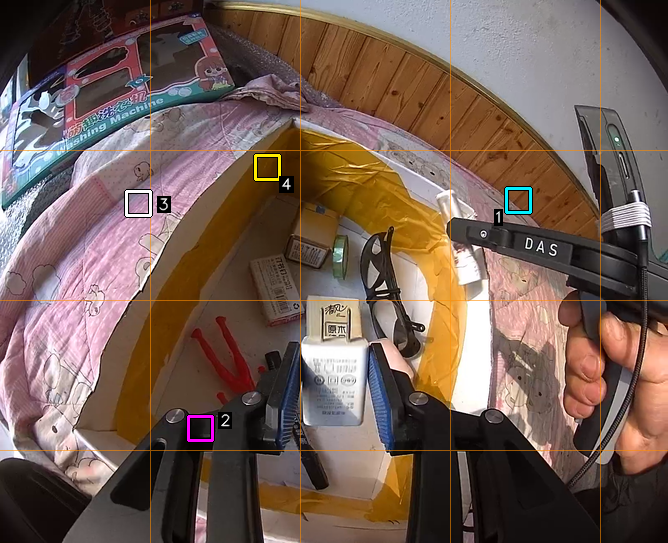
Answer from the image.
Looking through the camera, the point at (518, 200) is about 56.9cm away.
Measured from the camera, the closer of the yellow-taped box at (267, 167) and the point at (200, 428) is the point at (200, 428).
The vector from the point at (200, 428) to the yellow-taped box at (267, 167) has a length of 22.8cm.
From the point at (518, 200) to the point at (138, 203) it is 85.8cm.
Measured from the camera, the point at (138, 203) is 25.0cm away.
